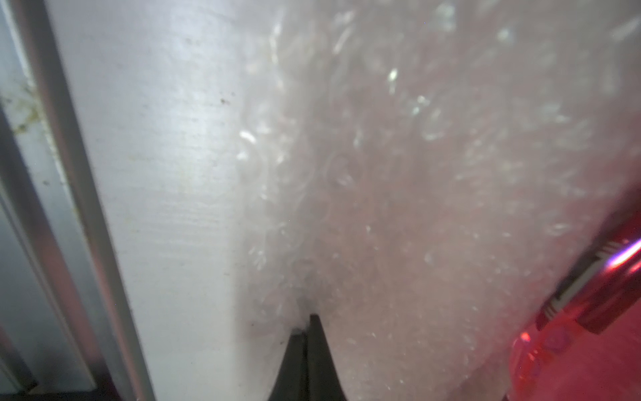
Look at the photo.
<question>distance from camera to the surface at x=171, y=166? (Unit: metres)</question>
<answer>around 0.064 metres</answer>
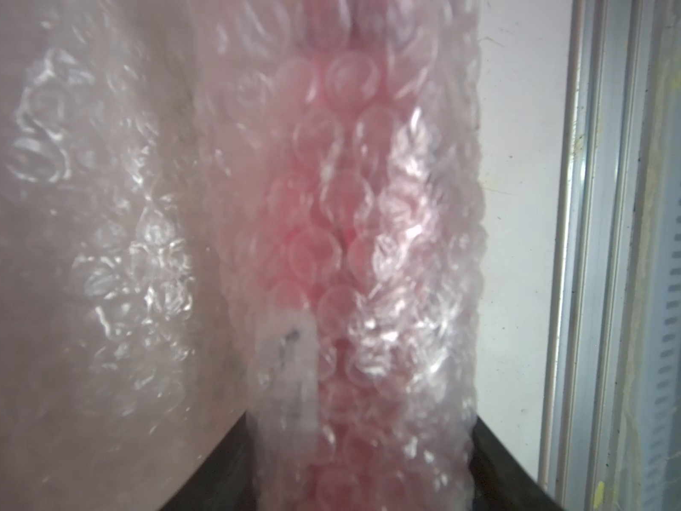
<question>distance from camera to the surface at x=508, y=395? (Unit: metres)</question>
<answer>around 0.151 metres</answer>
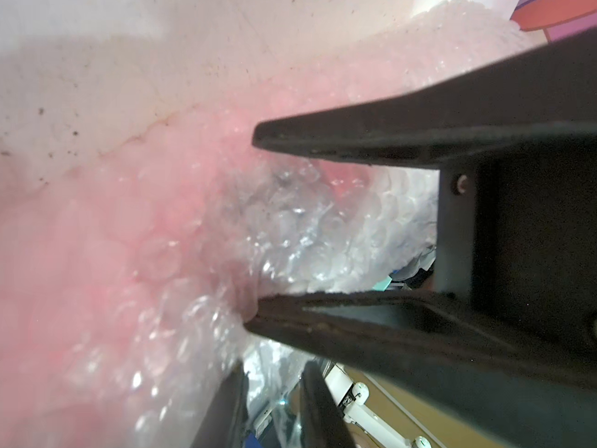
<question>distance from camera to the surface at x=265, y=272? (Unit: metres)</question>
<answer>around 0.093 metres</answer>
